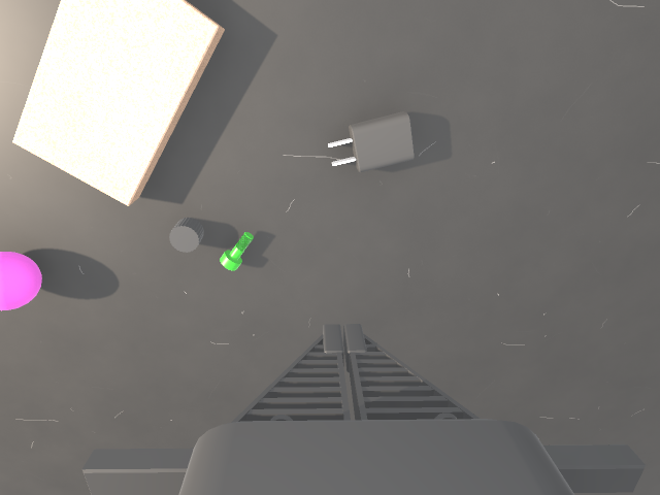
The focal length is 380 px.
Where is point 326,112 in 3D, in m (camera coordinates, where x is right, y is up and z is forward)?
(-0.004, 0.090, 0.250)

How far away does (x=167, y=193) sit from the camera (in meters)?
0.264

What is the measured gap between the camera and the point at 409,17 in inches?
9.07

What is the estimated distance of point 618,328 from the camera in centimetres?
35.3

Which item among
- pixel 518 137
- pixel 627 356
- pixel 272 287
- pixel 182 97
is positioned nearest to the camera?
pixel 182 97

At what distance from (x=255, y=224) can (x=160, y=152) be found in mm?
81

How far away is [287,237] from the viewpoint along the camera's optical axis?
0.287 m

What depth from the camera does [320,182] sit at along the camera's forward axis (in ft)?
0.887

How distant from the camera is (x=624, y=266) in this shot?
0.324 metres

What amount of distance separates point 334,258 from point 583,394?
29.5cm

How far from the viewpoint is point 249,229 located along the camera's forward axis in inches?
11.10

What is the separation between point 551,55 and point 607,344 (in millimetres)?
265

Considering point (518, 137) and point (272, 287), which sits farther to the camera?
point (272, 287)

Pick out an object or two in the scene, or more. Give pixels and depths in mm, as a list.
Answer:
- cap (187, 234): 262 mm
- ball (4, 281): 244 mm
- charger (380, 142): 244 mm
- box (114, 88): 214 mm
- bolt (235, 254): 277 mm

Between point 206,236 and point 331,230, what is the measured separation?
0.313ft

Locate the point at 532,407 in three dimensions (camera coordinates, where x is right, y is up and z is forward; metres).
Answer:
(0.201, -0.161, 0.392)

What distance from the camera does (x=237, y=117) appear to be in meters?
0.246

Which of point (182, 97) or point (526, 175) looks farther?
point (526, 175)
